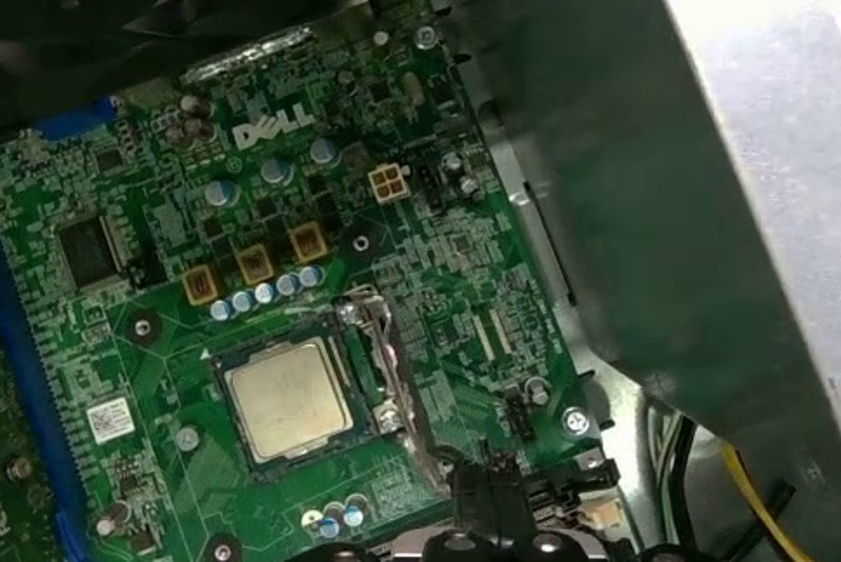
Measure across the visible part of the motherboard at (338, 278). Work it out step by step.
Physical size ≈ 16.5 cm
Endpoints: (19, 400), (514, 212)
Size in the image = sqrt((514 - 19)^2 + (400 - 212)^2) = 529 px
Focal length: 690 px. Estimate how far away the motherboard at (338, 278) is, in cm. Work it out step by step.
Depth = focal length * physical size / size in the image = 690 * 16.5 / 529 = 21.5 cm
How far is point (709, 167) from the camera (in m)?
0.090
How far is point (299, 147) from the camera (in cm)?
22.6
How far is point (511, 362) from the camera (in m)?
0.222
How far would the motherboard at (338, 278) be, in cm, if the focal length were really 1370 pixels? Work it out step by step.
Depth = focal length * physical size / size in the image = 1370 * 16.5 / 529 = 42.7 cm
